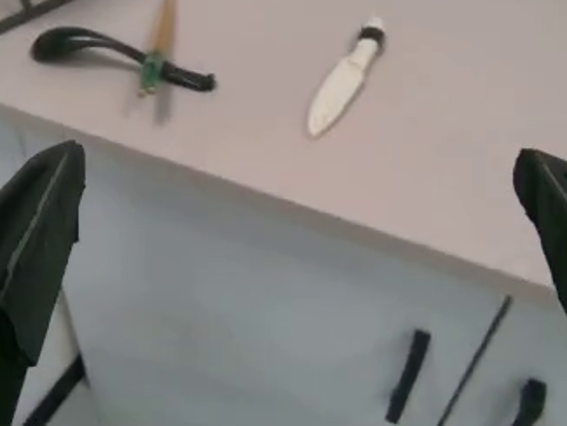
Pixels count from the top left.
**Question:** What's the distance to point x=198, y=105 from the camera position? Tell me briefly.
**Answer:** The scene depth at point x=198, y=105 is 45.5 cm.

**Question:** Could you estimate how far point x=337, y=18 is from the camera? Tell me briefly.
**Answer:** The z-distance from the camera to point x=337, y=18 is 57.0 cm.

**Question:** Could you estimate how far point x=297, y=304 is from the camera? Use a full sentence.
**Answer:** The estimated depth of point x=297, y=304 from the camera is 49.3 cm.

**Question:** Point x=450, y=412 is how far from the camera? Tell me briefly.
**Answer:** The camera is separated from point x=450, y=412 by 52.1 cm.

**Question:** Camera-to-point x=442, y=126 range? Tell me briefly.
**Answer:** Point x=442, y=126 appears at a camera distance of 46.0 cm.

